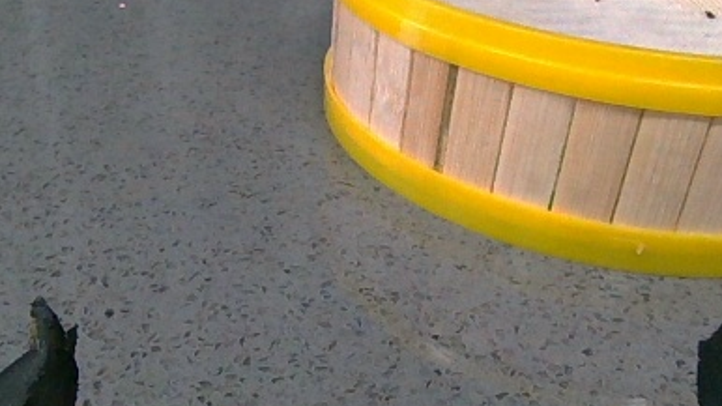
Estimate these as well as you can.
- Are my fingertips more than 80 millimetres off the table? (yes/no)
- no
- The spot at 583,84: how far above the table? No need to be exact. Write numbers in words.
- fifty-seven millimetres
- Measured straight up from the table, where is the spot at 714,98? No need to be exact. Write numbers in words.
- fifty-eight millimetres
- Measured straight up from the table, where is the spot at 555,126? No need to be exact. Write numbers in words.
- forty-two millimetres
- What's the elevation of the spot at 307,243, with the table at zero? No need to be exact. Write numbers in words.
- zero millimetres
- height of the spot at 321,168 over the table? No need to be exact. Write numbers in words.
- zero millimetres
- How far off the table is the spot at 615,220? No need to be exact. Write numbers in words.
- seventeen millimetres
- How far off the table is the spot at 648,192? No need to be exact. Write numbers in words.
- twenty-seven millimetres
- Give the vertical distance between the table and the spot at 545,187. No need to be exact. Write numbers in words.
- twenty-three millimetres
